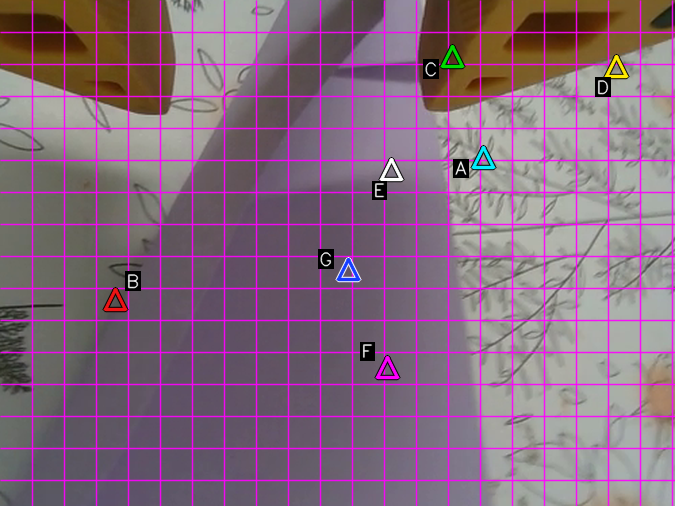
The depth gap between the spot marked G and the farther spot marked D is 66 mm.
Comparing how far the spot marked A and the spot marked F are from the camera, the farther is the spot marked A.
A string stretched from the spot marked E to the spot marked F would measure 49 mm.
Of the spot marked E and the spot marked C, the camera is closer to the spot marked C.
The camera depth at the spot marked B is 99 mm.
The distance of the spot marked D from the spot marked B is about 177 mm.
